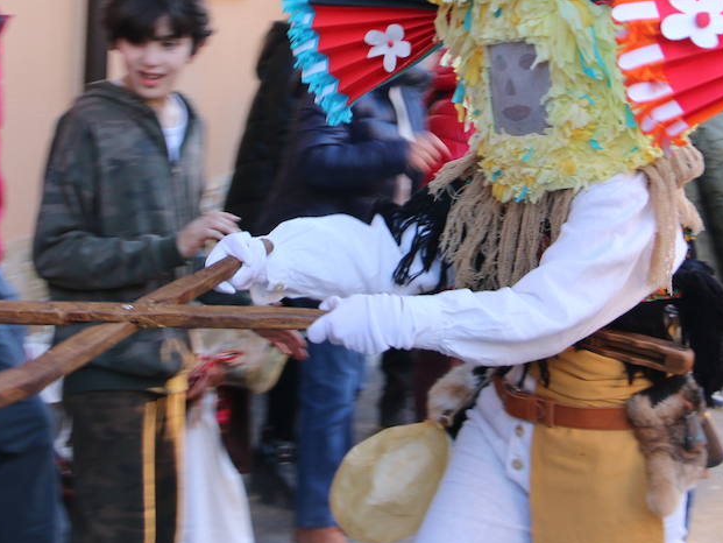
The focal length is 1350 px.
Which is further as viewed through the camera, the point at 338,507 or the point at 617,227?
the point at 338,507

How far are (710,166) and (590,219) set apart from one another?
2619 millimetres

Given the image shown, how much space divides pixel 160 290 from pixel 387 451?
0.68 metres

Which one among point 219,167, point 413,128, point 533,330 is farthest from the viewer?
point 219,167

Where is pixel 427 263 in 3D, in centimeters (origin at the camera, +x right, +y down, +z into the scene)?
(13, -2, 263)

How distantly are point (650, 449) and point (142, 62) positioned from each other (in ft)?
4.63

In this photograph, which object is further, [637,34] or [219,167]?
[219,167]

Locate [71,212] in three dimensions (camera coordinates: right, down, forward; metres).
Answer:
(-0.64, -0.13, 2.99)

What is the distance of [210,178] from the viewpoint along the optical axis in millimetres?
6611

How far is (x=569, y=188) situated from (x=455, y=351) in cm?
36

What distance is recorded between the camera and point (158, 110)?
3.16m

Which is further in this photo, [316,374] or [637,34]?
[316,374]

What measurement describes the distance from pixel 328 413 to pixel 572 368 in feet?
5.88

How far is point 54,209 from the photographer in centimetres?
297

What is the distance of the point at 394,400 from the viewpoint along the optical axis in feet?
17.2

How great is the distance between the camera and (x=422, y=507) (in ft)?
9.06

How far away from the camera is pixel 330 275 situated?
259 cm

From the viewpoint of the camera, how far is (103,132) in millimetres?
2976

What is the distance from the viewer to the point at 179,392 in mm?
3097

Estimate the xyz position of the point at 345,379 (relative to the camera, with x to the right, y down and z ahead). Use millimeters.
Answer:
(-51, 335, 4244)

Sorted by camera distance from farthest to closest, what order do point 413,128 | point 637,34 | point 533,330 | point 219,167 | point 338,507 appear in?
point 219,167
point 413,128
point 338,507
point 533,330
point 637,34

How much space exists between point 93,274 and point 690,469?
1.31 meters

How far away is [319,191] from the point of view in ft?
12.4
